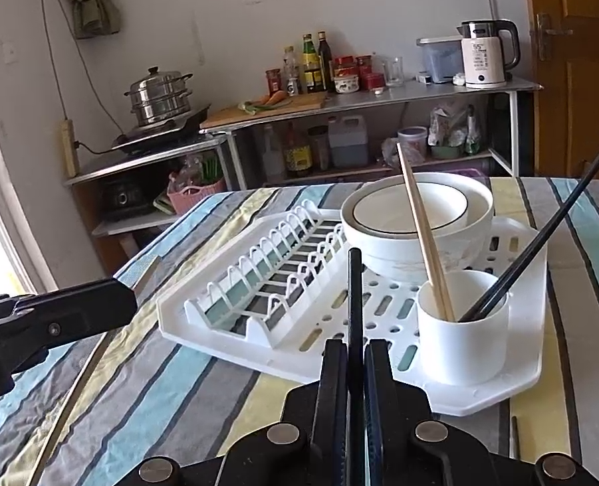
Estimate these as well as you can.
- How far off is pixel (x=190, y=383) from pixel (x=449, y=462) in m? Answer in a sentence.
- They're about 0.33 metres apart.
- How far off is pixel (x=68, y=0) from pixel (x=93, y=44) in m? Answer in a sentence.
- They're about 0.29 metres apart.
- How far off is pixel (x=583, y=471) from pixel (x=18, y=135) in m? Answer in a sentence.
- They're about 1.68 metres apart.
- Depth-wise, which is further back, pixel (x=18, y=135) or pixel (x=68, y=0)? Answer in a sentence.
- I'd go with pixel (x=68, y=0).
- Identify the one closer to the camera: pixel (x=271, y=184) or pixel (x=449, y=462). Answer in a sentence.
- Pretty sure it's pixel (x=449, y=462).
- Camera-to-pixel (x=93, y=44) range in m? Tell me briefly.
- 1.67 metres or so.
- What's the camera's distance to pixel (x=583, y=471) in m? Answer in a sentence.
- The camera is 0.05 metres from pixel (x=583, y=471).
